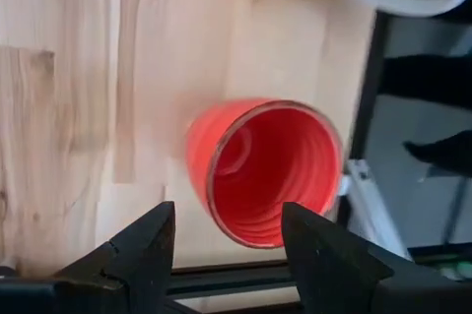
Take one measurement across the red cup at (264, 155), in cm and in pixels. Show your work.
Physical span ≈ 8.6 cm
Endpoints: (264, 98), (264, 247)
Apparent span = 247 − 98 = 149 px
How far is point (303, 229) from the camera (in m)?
0.088
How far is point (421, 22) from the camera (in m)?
0.305
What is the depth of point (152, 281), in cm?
7.3
